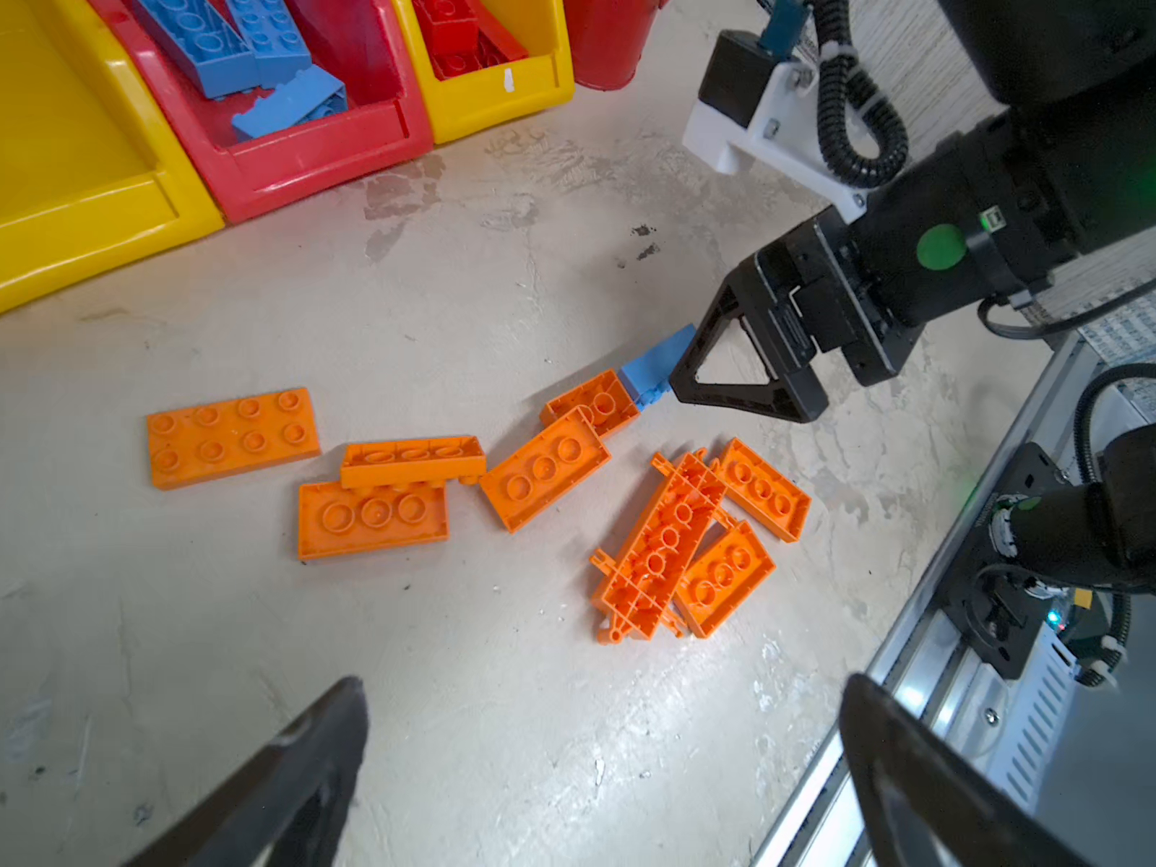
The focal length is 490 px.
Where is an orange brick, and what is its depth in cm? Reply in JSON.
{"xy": [227, 438], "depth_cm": 22.3}
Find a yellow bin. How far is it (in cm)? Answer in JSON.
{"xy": [34, 88], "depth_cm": 25.4}
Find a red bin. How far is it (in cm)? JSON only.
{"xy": [597, 55], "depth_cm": 38.7}
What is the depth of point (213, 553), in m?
0.215
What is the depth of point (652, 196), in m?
0.387
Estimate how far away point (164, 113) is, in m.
0.212
